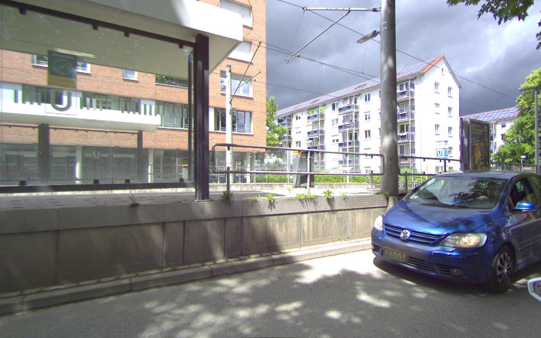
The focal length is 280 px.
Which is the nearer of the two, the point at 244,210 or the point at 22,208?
the point at 22,208

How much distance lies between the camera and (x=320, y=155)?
52426 millimetres

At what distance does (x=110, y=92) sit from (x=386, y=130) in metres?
5.62

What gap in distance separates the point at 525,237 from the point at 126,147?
232 inches

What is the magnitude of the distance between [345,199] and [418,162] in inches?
1397

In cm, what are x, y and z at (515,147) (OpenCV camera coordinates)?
(3904, -361, 4458)

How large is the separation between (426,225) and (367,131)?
136 ft

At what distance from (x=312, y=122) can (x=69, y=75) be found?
51.5 m

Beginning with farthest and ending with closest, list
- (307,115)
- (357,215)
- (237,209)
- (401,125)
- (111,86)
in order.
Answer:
1. (307,115)
2. (401,125)
3. (357,215)
4. (237,209)
5. (111,86)

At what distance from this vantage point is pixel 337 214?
5571 millimetres

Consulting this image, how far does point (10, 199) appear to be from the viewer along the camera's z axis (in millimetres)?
4101

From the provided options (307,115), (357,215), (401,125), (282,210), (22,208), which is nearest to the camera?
(22,208)

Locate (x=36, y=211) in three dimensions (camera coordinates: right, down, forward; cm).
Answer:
(-270, 44, 318)

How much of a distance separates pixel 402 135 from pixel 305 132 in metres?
21.6

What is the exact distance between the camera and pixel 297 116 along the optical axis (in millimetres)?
57468

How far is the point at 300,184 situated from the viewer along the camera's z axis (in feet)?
17.6

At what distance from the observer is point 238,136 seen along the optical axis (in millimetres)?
22056

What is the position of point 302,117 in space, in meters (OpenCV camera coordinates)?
(5.95, -10.27, 55.75)

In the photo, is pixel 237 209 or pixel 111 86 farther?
pixel 237 209

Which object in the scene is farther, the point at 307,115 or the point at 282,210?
the point at 307,115

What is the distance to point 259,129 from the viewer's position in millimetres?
23037

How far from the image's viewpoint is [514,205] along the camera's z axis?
13.6 feet

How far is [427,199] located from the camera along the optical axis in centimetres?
495
